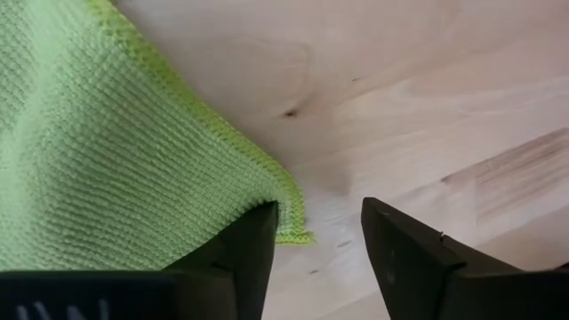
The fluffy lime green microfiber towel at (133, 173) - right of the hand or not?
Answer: No.
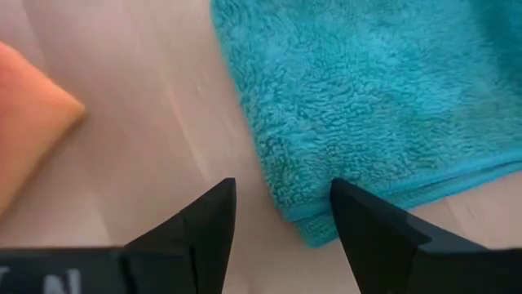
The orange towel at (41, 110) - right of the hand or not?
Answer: No.
